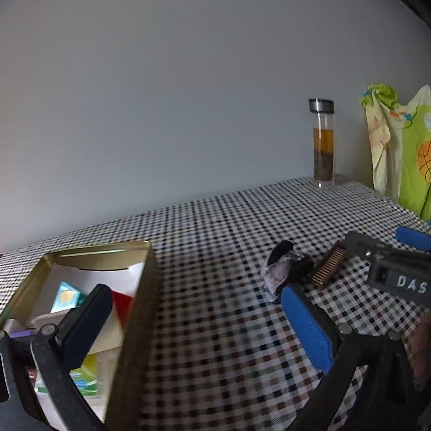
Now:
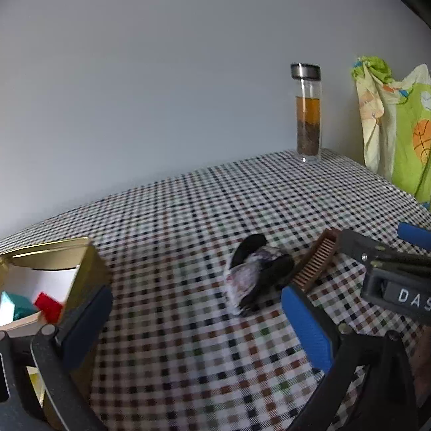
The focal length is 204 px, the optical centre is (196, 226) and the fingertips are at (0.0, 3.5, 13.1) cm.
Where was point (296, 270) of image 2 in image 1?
[315, 271]
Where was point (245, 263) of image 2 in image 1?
[278, 262]
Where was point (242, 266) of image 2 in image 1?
[276, 264]
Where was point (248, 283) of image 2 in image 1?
[281, 276]
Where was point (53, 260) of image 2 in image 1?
[106, 261]
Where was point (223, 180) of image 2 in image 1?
[252, 203]
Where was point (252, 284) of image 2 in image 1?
[285, 276]
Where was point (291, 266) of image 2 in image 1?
[312, 267]
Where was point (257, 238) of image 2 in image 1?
[286, 244]
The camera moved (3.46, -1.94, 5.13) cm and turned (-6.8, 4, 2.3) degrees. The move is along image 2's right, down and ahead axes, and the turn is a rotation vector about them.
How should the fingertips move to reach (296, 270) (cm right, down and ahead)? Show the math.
In image 1: (315, 271)
Lens distortion: significant, but it mostly cancels in the depth
With the camera's turn undone = (315, 271) rotated by (6.8, -4, -2.3) degrees = (296, 241)
Disparity in y = 241 - 270 = -29 px
Pixels from centre = 241 - 226 = 15 px
Depth = (focal length * move down - pixels from centre * move ahead) / disparity = (204 * (-1.94) - 15 * 5.13) / (-29) = (-395.76 - 76.95) / (-29) = -472.71 / (-29) = 16.3 cm
Right of the camera ~ 8.9 cm
Down from the camera ~ 3.9 cm
Offset = (right, down, depth) - fingertips = (8.9, 3.9, 16.3) - (0.0, 3.5, 13.1) = (8.9, 0.4, 3.2) cm
Between the fingers? no
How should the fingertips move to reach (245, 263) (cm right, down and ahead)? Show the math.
In image 1: (278, 262)
Lens distortion: small
With the camera's turn undone = (278, 262) rotated by (6.8, -4, -2.3) degrees = (262, 234)
Disparity in y = 234 - 263 = -29 px
Pixels from centre = 234 - 226 = 8 px
Depth = (focal length * move down - pixels from centre * move ahead) / disparity = (204 * (-1.94) - 8 * 5.13) / (-29) = (-395.76 - 41.04) / (-29) = -436.8 / (-29) = 15.1 cm
Right of the camera = (x - centre x) * depth / focal length = (245 - 196) * 15.1 / 204 = 3.6 cm
Down from the camera = (y - centre y) * depth / focal length = (263 - 226) * 15.1 / 204 = 2.7 cm
Offset = (right, down, depth) - fingertips = (3.6, 2.7, 15.1) - (0.0, 3.5, 13.1) = (3.6, -0.8, 2.0) cm
Between the fingers? no
